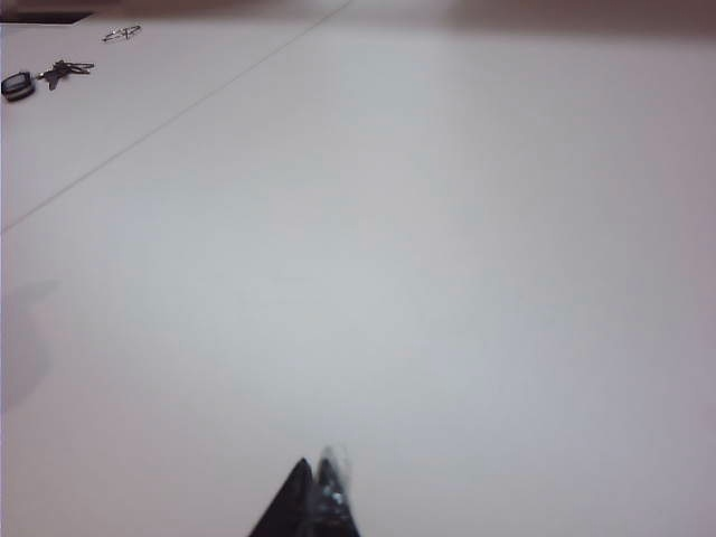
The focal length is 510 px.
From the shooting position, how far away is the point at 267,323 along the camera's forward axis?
10.16 inches

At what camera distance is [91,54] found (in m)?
0.680

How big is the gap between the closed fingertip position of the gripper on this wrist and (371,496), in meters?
0.102

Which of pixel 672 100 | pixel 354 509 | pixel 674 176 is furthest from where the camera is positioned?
pixel 672 100

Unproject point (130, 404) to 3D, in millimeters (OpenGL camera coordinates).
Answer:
(-109, -64, -238)

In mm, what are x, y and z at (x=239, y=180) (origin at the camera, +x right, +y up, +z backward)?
(-90, 62, -367)

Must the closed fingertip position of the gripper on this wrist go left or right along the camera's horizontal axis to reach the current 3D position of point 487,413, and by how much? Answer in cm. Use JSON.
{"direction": "right", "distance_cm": 5.7}

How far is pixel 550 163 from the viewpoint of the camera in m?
0.309

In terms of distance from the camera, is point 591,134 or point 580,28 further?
point 580,28

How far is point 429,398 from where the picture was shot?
210 mm

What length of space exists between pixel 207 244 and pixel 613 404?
0.238 meters

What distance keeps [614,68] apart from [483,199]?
17.8 cm

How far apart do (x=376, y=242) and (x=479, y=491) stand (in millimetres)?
147

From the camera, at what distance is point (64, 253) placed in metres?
0.341

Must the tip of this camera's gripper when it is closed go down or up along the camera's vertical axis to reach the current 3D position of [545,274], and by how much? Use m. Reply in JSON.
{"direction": "up", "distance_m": 0.033}

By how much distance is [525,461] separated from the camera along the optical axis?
0.603 feet

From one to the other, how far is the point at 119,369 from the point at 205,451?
75 millimetres

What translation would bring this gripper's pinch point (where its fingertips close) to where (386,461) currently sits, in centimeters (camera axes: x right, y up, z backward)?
(1.7, -3.7, -9.8)

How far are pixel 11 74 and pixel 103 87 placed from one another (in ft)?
0.731

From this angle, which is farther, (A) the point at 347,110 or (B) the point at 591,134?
(A) the point at 347,110

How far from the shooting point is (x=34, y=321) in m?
0.295

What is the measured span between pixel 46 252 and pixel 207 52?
1.133ft

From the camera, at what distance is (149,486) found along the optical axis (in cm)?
20.6

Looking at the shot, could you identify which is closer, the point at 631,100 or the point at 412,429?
the point at 412,429

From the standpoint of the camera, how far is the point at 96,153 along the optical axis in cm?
44.6

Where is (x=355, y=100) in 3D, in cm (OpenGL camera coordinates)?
(-0.8, 14.0, -42.6)

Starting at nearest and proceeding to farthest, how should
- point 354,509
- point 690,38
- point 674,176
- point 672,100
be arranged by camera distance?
1. point 354,509
2. point 674,176
3. point 672,100
4. point 690,38
